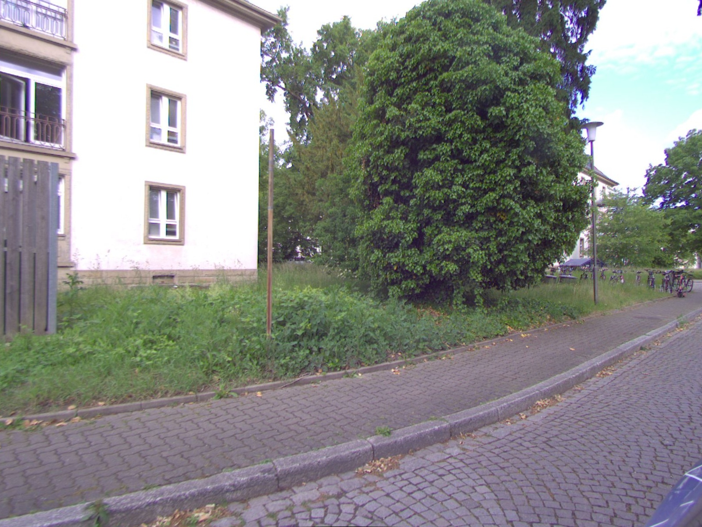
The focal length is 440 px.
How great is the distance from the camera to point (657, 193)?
55.1m

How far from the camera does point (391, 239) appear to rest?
9.05m

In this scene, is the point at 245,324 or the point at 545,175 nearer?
the point at 245,324

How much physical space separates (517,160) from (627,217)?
1655 inches

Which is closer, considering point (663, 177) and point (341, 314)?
point (341, 314)

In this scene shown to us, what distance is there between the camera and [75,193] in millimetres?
14517

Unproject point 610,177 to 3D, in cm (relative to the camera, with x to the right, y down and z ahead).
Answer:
(3333, -1065, 5587)

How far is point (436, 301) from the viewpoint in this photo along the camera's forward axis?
962 cm

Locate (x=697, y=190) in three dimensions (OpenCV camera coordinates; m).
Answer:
(42.60, -8.66, 53.65)

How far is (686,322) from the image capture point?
11.1 m

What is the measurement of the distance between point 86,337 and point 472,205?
6855mm

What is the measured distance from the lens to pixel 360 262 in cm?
1193

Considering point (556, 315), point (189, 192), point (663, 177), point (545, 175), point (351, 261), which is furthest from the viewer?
point (663, 177)

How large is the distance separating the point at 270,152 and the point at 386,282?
4806 millimetres

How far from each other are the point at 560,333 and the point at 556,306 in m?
2.80

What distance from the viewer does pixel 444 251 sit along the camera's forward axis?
28.0ft

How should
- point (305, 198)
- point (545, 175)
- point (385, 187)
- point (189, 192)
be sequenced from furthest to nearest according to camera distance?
point (305, 198) → point (189, 192) → point (385, 187) → point (545, 175)

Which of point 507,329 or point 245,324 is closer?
point 245,324

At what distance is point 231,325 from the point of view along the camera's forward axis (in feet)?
20.4

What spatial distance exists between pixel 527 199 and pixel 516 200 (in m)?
0.29

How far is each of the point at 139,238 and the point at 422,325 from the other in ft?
42.2

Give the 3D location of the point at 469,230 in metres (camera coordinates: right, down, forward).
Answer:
(2.37, -0.63, 8.71)

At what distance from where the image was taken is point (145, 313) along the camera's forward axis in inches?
235
